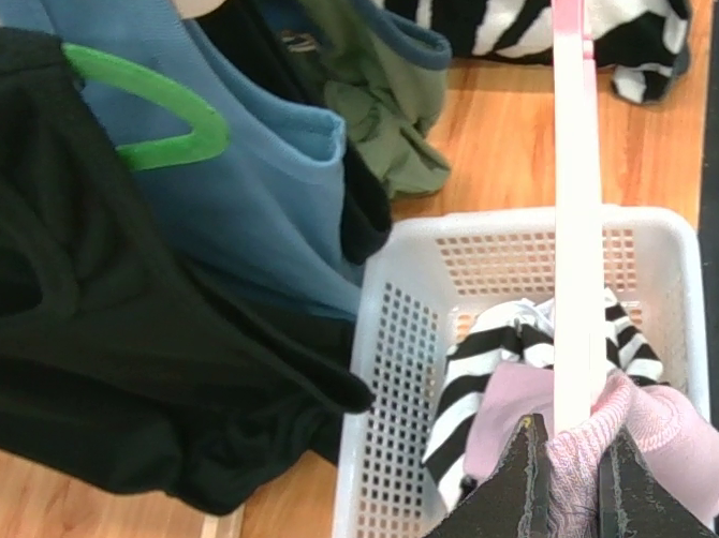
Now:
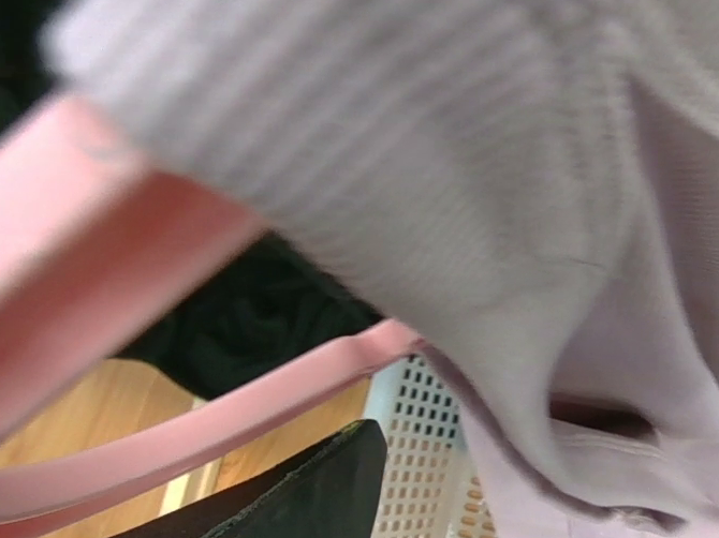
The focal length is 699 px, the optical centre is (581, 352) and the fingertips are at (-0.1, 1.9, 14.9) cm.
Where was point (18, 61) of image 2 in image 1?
[78, 227]
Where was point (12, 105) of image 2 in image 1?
[69, 262]
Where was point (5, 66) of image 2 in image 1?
[70, 233]
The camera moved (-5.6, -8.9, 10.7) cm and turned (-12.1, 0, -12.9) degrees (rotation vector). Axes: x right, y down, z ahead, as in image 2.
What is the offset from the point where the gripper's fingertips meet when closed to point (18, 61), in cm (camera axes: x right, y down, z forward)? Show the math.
In image 1: (78, 227)
Lens distortion: small
Corrected for the turn = (78, 227) rotated by (12.1, 0, 12.9) degrees = (98, -55)
Disparity in y = -55 - 61 = -116 px
Pixels from centre = -55 - 352 = -407 px
Depth = (focal length · move down - pixels from centre · move ahead) / disparity = (699 · (-8.9) - (-407) · 10.7) / (-116) = (-6221.1 - (-4354.9)) / (-116) = -1866.2 / (-116) = 16.1 cm
Right of the camera ≈ -13.2 cm
Down from the camera ≈ -6.8 cm
From the fingertips = (right, down, depth) - fingertips = (-13.2, -6.8, 16.1) - (-0.1, 1.9, 14.9) = (-13.1, -8.7, 1.2) cm
Would the fingertips close on that exact spot? no
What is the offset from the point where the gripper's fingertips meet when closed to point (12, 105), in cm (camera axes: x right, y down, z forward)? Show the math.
In image 1: (69, 262)
Lens distortion: small
Corrected for the turn = (69, 262) rotated by (12.1, 0, 12.9) degrees = (86, -17)
Disparity in y = -17 - 105 = -122 px
Pixels from centre = -17 - 352 = -369 px
Depth = (focal length · move down - pixels from centre · move ahead) / disparity = (699 · (-8.9) - (-369) · 10.7) / (-122) = (-6221.1 - (-3948.3)) / (-122) = -2272.8 / (-122) = 18.6 cm
Right of the camera ≈ -15.4 cm
Down from the camera ≈ -6.7 cm
From the fingertips = (right, down, depth) - fingertips = (-15.4, -6.7, 18.6) - (-0.1, 1.9, 14.9) = (-15.3, -8.6, 3.7) cm
Would the fingertips close on that exact spot? no
